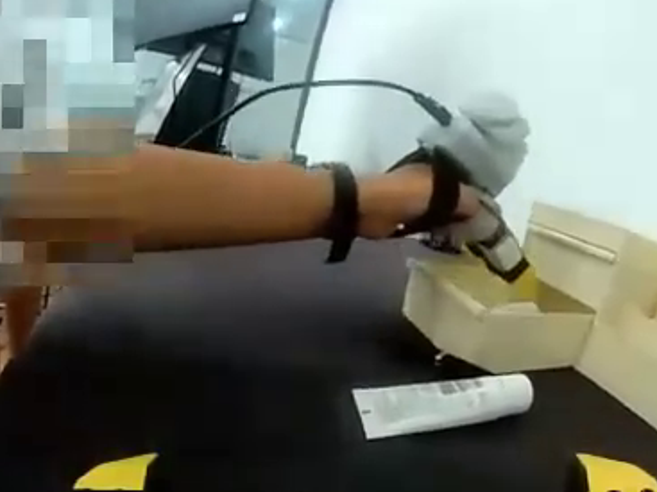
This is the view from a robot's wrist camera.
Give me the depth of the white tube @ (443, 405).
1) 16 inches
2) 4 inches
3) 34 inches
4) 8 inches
4)
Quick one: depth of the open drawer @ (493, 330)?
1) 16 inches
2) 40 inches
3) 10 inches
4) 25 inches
3)
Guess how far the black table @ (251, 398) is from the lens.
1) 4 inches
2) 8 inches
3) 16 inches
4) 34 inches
2)
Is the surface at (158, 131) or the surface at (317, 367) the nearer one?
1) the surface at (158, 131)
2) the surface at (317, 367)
2)
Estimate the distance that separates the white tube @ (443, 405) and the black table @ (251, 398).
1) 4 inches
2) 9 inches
1)
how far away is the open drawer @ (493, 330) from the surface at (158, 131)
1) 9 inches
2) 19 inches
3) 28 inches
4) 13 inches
3)
